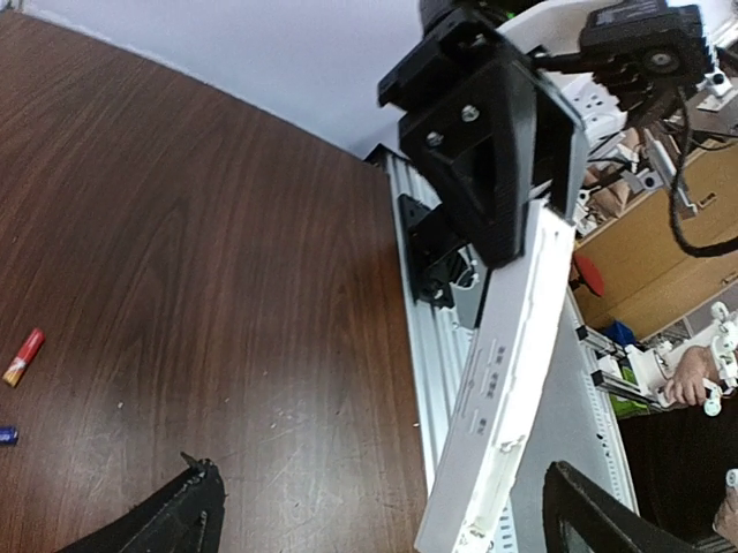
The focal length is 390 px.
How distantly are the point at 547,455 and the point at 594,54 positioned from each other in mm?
510

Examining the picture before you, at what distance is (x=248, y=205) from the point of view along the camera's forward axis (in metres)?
0.396

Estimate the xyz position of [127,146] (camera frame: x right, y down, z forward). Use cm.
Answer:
(-26.3, -14.7, 32.9)

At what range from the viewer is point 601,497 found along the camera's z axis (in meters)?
0.068

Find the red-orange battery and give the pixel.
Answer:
(23, 356)

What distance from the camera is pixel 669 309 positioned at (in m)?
2.352

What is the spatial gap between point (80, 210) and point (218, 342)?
0.174 metres

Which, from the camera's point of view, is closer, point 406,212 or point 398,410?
point 398,410

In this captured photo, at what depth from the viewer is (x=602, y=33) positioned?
0.110 metres

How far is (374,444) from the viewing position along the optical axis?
33.3cm

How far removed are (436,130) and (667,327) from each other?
344.7 cm

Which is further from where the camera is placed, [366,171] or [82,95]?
[366,171]

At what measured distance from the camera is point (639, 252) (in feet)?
7.678

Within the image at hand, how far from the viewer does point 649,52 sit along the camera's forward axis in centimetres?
10.4

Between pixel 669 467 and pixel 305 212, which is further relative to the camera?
pixel 669 467

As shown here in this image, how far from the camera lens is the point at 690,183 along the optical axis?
6.823ft

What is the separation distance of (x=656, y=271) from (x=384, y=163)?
8.106ft

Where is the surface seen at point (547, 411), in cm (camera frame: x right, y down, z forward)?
(25.7, 19.0, 53.6)
